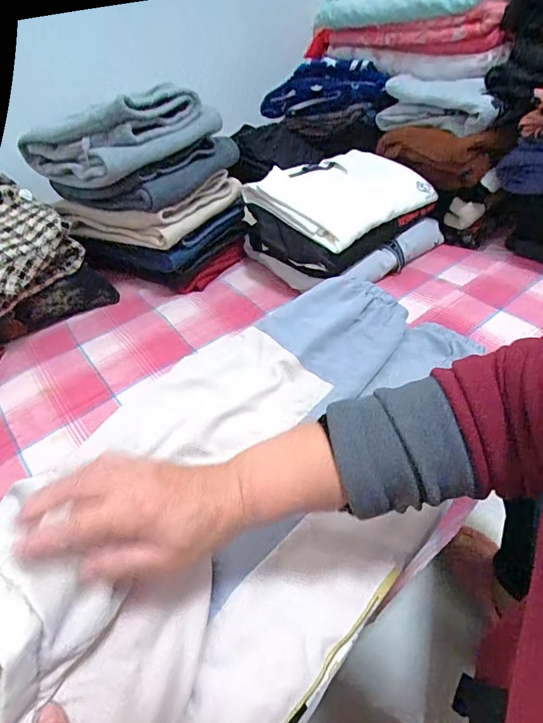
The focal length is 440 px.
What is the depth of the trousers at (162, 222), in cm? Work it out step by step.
Edges: (64, 218), (241, 186)
Actual size ~ 34.4 cm
Apparent size = sqrt((241 - 64)**2 + (218 - 186)**2) = 180 px
Distance = focal length * actual size / apparent size = 440 * 34.4 / 180 = 84.1 cm
